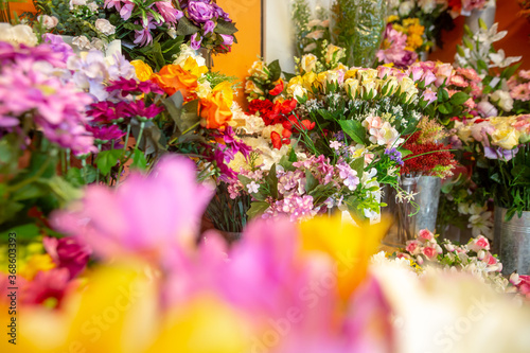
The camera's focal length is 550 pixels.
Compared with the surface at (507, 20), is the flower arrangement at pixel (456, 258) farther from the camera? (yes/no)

no

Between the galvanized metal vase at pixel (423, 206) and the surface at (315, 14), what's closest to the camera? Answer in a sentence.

Of the surface at (315, 14) and the galvanized metal vase at pixel (423, 206), the one nearer the lens is the galvanized metal vase at pixel (423, 206).

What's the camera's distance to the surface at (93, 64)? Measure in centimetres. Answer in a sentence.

The surface at (93, 64) has a depth from the camera of 86.8 centimetres.

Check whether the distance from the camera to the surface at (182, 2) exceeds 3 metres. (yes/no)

no

